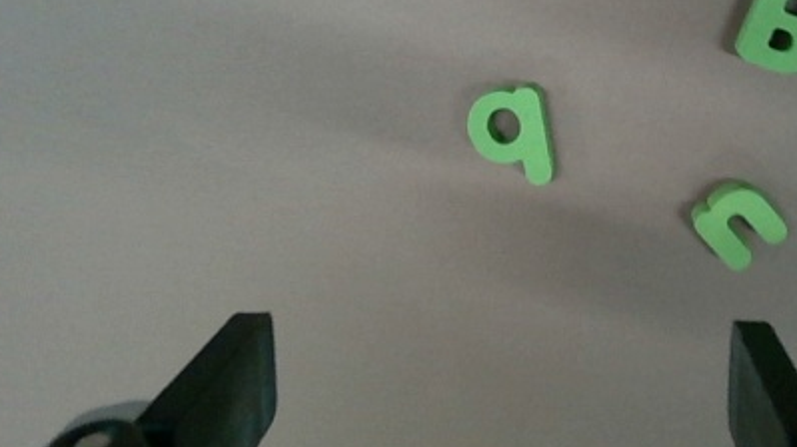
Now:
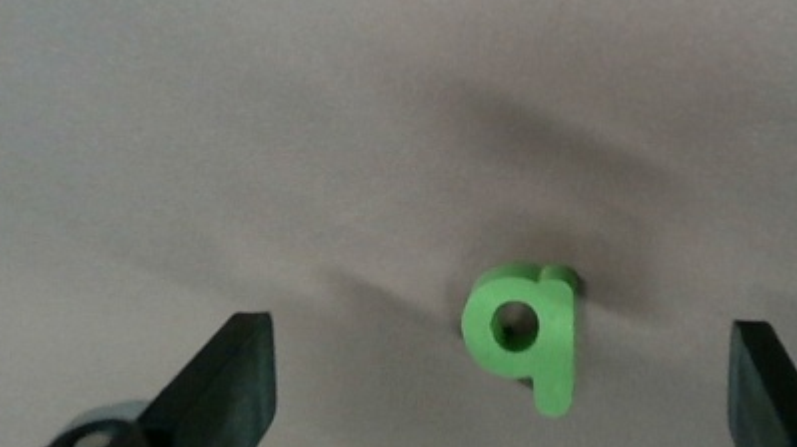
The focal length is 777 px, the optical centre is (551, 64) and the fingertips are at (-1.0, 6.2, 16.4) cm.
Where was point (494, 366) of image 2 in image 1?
[494, 156]
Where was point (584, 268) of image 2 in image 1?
[544, 80]
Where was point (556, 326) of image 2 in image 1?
[532, 121]
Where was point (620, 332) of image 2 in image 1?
[577, 120]
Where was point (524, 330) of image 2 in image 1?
[510, 128]
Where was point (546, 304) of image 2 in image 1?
[522, 106]
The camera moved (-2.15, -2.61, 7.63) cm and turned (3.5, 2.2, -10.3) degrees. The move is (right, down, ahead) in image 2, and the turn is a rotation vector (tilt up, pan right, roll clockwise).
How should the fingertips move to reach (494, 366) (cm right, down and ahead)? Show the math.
Same point in image 1: (494, 156)
Lens distortion: small
With the camera's turn undone = (494, 156) rotated by (-3.5, -2.2, 10.3) degrees = (443, 190)
Shift in y = 190 - 366 = -176 px
Pixels from centre = 190 - 64 = 126 px
Depth = (focal length * move down - pixels from centre * move ahead) / shift = (777 * (-2.61) - 126 * 7.63) / (-176) = (-2027.97 - 961.38) / (-176) = -2989.35 / (-176) = 17.0 cm
Right of the camera = (x - centre x) * depth / focal length = (494 - 551) * 17.0 / 777 = -1.2 cm
Down from the camera = (y - centre y) * depth / focal length = (366 - 64) * 17.0 / 777 = 6.6 cm
Offset = (right, down, depth) - fingertips = (-1.2, 6.6, 17.0) - (-1.0, 6.2, 16.4) = (-0.2, 0.4, 0.6) cm
Between the fingers? maybe
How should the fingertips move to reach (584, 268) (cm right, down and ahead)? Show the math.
Same point in image 1: (544, 80)
Lens distortion: small
With the camera's turn undone = (544, 80) rotated by (-3.5, -2.2, 10.3) degrees = (507, 123)
Shift in y = 123 - 268 = -145 px
Pixels from centre = 123 - 64 = 59 px
Depth = (focal length * move down - pixels from centre * move ahead) / shift = (777 * (-2.61) - 59 * 7.63) / (-145) = (-2027.97 - 450.17) / (-145) = -2478.14 / (-145) = 17.1 cm
Right of the camera = (x - centre x) * depth / focal length = (584 - 551) * 17.1 / 777 = 0.7 cm
Down from the camera = (y - centre y) * depth / focal length = (268 - 64) * 17.1 / 777 = 4.5 cm
Offset = (right, down, depth) - fingertips = (0.7, 4.5, 17.1) - (-1.0, 6.2, 16.4) = (1.7, -1.7, 0.7) cm
Between the fingers? maybe
